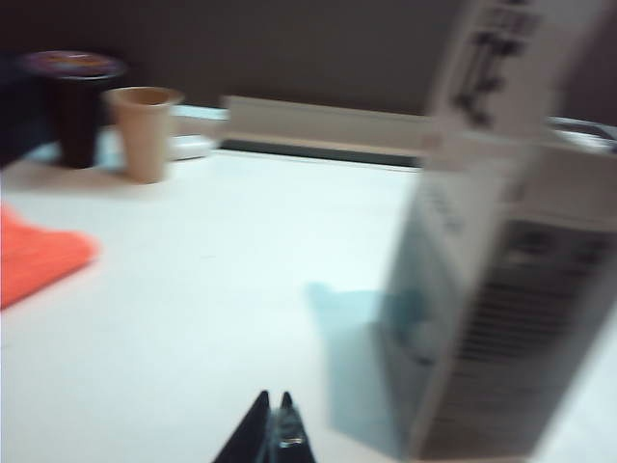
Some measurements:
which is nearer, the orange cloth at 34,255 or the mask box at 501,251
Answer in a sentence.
The orange cloth at 34,255 and the mask box at 501,251 differ in depth, and the closer of them is the mask box.
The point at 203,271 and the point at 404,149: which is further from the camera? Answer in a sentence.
Between the point at 203,271 and the point at 404,149, the more distant from the lens is the point at 404,149.
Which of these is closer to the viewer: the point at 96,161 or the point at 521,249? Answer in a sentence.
Of the point at 96,161 and the point at 521,249, nearest the camera position is the point at 521,249.
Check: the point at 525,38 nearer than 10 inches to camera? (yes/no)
Yes
